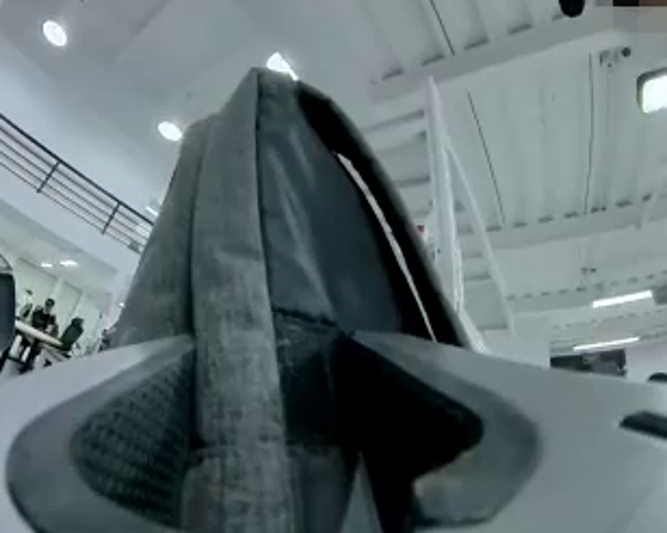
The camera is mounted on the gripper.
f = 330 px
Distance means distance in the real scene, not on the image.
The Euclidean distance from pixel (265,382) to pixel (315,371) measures 0.02 meters.
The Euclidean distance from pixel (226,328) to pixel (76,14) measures 4.50 meters.
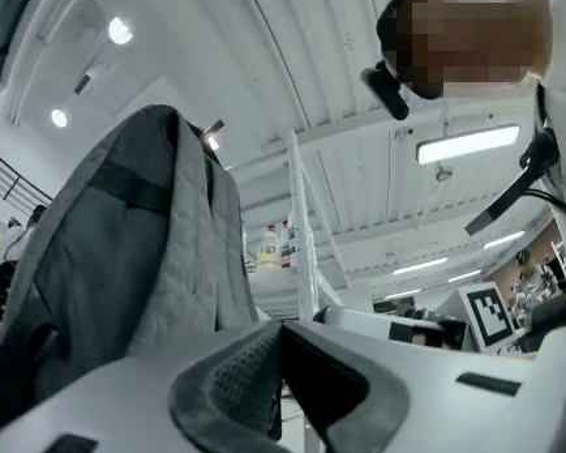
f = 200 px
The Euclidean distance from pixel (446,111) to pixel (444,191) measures 1.33 meters.
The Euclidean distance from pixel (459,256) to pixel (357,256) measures 2.71 meters.
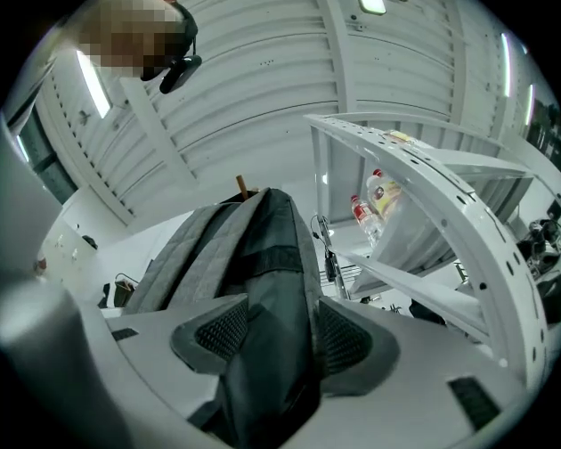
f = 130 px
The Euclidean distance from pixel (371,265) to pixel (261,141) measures 1.53 meters.
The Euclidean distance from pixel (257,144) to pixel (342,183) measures 1.17 meters.
